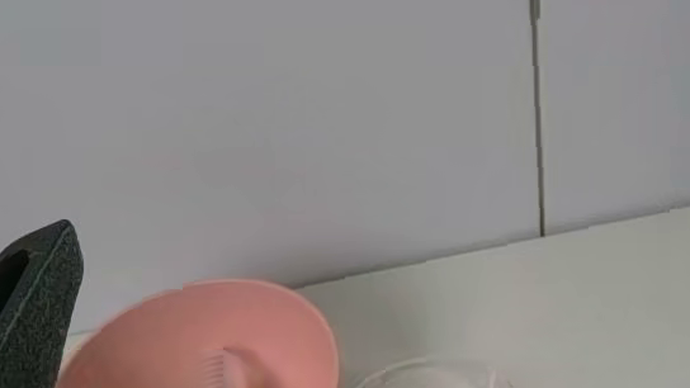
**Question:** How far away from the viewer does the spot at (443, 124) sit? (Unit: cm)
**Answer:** 48.8

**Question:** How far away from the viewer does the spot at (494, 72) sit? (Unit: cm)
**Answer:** 47.2

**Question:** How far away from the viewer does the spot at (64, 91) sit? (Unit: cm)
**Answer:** 44.6

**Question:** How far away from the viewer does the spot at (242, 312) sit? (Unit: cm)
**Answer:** 45.5

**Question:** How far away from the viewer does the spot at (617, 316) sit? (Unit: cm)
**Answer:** 47.3

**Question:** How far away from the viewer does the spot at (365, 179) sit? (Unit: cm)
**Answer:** 50.6

